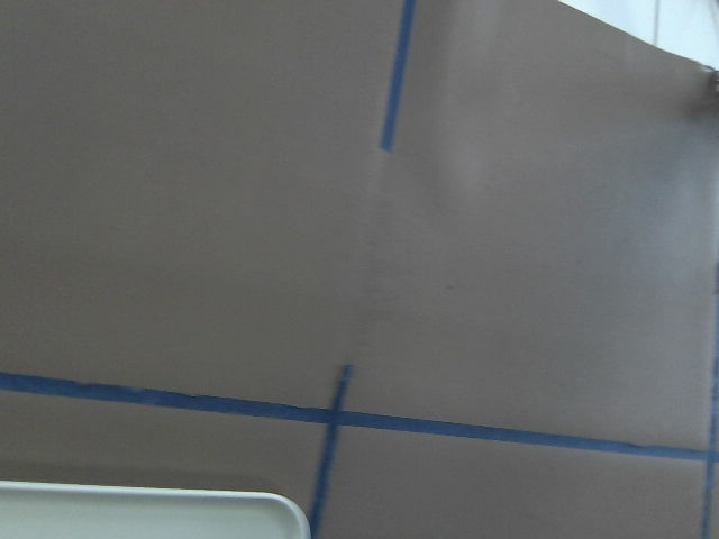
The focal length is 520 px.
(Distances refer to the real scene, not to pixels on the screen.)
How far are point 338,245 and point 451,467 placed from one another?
0.19 meters

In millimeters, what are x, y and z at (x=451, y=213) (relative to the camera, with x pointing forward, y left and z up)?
(426, -74, 48)

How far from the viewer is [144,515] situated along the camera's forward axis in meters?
0.32

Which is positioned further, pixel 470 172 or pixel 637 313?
pixel 637 313

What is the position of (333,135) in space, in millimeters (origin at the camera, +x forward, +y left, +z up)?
(397, 21, 104)

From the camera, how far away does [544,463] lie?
43.1cm

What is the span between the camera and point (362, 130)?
0.41 m

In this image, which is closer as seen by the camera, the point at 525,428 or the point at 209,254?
the point at 209,254

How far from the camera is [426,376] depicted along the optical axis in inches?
15.83

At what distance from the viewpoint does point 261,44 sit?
0.39 meters

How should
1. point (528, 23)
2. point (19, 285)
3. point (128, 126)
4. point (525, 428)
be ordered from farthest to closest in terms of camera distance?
point (528, 23)
point (525, 428)
point (128, 126)
point (19, 285)

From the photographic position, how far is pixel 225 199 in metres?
0.36

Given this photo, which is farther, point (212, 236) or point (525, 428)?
point (525, 428)

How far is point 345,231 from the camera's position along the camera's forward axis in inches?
15.42

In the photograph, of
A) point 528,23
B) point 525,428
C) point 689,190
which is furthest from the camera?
point 689,190

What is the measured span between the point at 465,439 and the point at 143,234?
0.28 meters

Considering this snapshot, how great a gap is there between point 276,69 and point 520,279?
0.26m

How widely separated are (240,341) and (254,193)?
0.10m

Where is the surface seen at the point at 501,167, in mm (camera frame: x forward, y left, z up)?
(448, -121, 90)

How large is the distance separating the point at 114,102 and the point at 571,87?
39.0 centimetres

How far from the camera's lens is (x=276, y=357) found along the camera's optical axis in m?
0.36

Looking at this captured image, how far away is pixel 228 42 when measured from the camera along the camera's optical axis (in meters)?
0.38

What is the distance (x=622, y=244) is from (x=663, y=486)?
0.22 m
